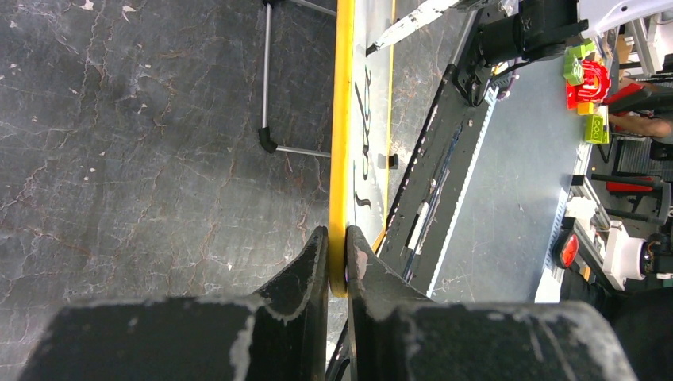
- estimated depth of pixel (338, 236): 5.0 inches
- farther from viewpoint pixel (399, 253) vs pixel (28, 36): Pixel (399, 253)
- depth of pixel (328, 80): 14.7 inches
